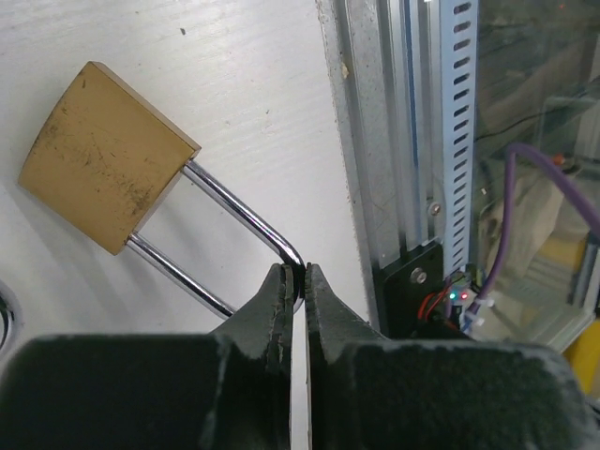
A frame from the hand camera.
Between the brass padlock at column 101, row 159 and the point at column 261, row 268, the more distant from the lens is the point at column 261, row 268.
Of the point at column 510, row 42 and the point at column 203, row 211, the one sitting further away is the point at column 510, row 42.
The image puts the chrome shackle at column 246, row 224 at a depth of 13.9 centimetres.
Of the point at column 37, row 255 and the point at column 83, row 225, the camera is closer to the point at column 83, row 225.
